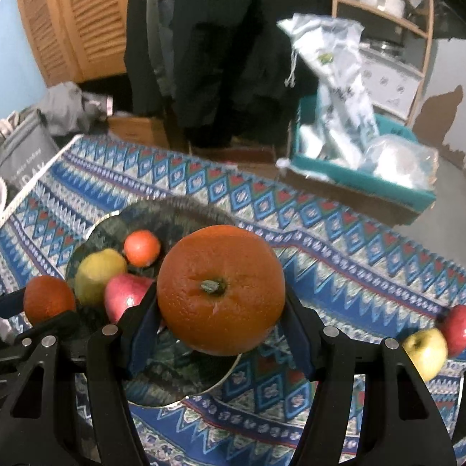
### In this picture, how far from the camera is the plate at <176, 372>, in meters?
about 0.201 meters

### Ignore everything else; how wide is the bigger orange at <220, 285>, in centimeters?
about 5.6 centimeters

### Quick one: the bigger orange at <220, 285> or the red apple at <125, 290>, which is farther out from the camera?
the red apple

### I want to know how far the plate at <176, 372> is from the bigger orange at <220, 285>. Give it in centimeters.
about 18.4 centimeters

